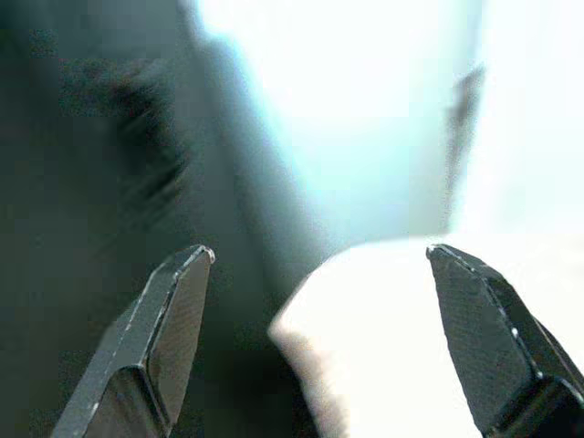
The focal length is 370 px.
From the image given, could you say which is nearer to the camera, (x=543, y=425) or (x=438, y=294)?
(x=543, y=425)

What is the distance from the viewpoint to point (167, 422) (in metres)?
0.077

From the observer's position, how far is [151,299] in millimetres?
80

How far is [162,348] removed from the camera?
74mm

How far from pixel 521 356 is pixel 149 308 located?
7.3cm

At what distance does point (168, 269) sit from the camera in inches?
3.45

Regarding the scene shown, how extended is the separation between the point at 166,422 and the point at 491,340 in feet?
0.228

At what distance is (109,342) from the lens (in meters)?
0.070

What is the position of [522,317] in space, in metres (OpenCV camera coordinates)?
(0.045, 0.020, 0.074)

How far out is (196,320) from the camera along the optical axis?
88 millimetres

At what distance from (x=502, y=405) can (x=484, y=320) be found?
0.054 feet

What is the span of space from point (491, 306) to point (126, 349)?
7.3cm

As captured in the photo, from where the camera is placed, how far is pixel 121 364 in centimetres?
6.5

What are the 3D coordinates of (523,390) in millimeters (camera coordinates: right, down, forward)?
(41, 31, 67)

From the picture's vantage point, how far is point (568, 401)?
2.43 inches

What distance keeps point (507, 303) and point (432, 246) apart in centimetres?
3.3

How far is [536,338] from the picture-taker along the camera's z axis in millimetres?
70

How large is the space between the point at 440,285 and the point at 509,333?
3.3 cm

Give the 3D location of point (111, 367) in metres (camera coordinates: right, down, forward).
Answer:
(-0.032, 0.026, 0.065)
